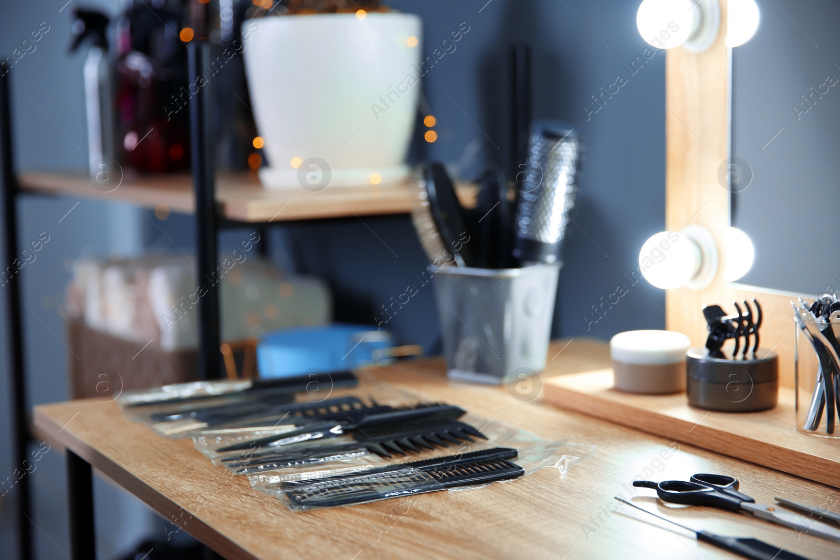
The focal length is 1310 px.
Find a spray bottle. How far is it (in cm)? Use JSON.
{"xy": [96, 85], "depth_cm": 169.2}
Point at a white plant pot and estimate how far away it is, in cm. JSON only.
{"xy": [334, 96], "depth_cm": 133.4}
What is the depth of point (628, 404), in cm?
112.4
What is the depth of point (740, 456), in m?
1.042
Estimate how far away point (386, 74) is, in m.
1.350
